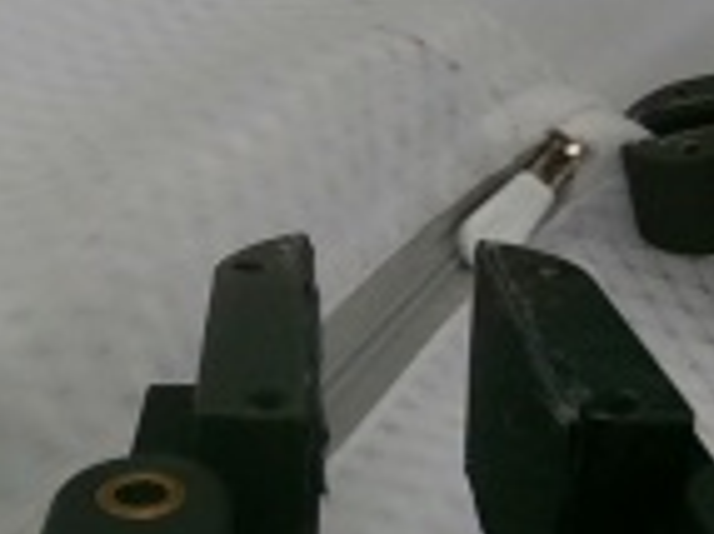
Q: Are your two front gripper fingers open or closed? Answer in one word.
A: Open
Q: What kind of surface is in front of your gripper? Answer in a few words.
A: Whitish fabric
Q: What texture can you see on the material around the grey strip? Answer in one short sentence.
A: It has a pattern of small dimples, like a mesh.
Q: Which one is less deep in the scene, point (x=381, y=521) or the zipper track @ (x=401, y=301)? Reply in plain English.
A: It looks like point (x=381, y=521) is nearer.
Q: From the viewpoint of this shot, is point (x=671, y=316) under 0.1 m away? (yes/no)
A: No.
